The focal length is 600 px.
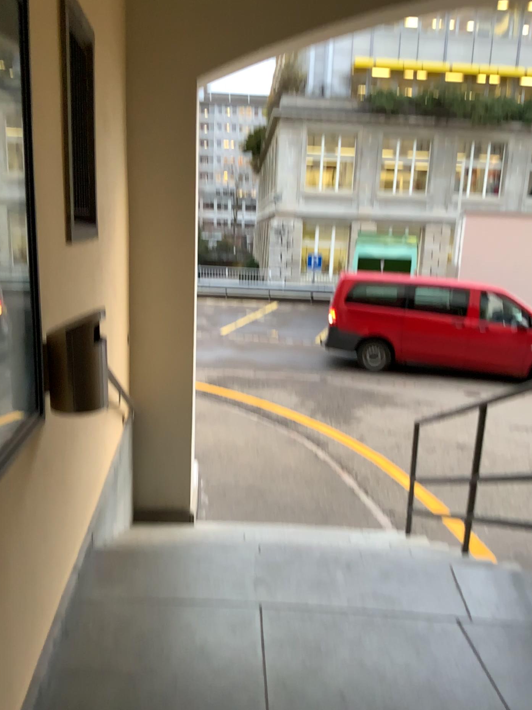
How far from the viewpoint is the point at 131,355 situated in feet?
14.6

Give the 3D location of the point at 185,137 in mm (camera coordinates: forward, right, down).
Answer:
(4095, -544, -1475)

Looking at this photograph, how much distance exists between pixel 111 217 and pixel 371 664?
8.03 ft

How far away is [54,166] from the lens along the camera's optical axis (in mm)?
2013

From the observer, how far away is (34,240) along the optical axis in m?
1.57

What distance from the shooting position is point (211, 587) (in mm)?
2414

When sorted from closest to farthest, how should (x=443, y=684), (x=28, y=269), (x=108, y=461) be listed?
1. (x=28, y=269)
2. (x=443, y=684)
3. (x=108, y=461)

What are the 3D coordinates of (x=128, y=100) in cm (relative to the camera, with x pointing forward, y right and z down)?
(407, -93, -172)

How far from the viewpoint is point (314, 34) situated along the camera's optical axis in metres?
3.82

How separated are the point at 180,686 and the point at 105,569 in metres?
0.82

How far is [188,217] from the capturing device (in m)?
4.23

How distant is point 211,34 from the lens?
13.2 feet

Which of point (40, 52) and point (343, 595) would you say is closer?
point (40, 52)

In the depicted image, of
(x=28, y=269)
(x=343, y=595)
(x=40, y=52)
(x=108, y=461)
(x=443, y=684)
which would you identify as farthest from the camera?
(x=108, y=461)

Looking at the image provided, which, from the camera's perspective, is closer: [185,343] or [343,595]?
[343,595]

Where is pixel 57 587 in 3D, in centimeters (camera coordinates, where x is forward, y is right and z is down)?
(210, -72, 80)

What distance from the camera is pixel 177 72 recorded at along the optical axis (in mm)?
4030

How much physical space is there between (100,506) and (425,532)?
1.90 meters

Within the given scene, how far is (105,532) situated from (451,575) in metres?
1.61

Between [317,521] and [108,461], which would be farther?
[317,521]

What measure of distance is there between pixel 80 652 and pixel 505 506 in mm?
2080

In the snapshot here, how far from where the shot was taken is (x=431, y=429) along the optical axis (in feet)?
13.2

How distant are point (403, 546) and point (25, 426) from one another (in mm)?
1835
